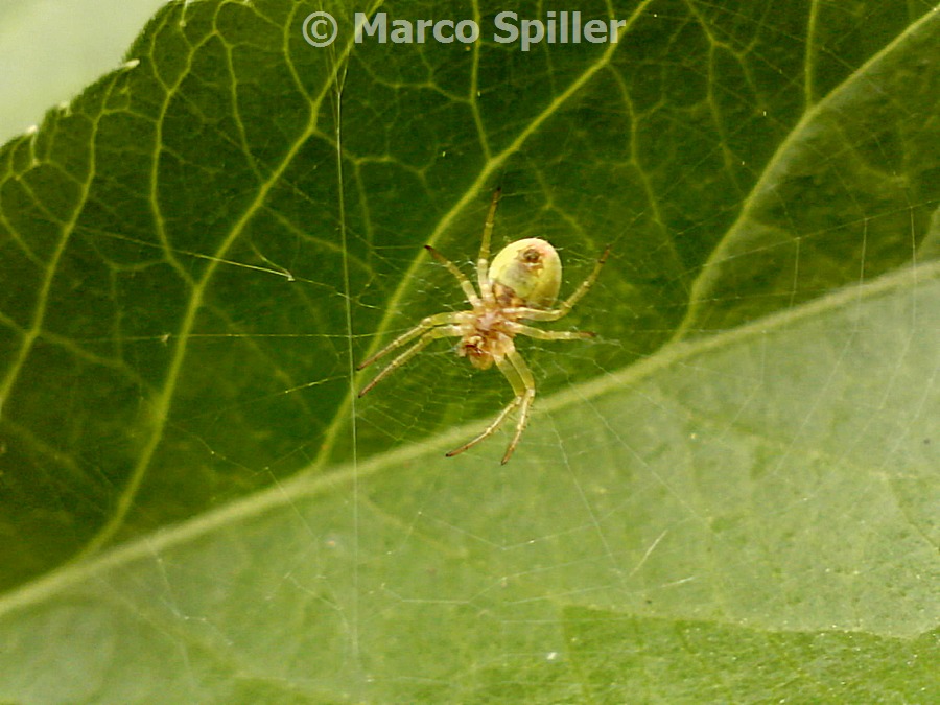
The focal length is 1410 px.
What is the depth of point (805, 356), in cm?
5.5
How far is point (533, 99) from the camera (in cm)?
5.3
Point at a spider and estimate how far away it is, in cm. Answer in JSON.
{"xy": [498, 320], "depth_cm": 6.9}
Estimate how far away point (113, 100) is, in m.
0.050
